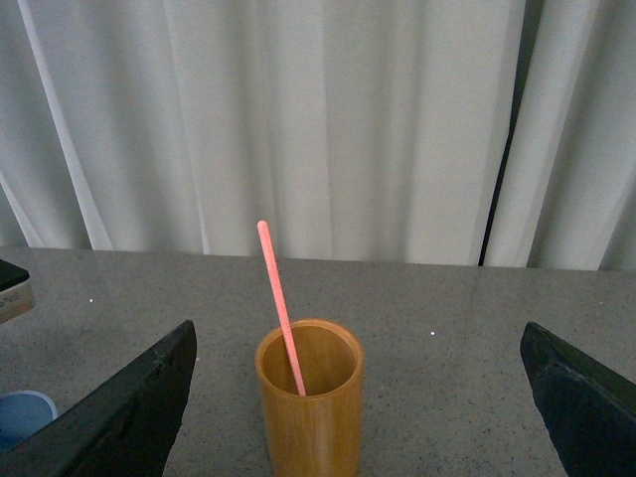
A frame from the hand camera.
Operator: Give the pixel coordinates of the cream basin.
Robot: not found
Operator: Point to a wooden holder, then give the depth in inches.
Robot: [310, 422], 10 inches
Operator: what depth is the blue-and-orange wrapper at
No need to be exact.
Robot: no blue-and-orange wrapper visible
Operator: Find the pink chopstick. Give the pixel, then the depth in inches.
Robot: [280, 309], 12 inches
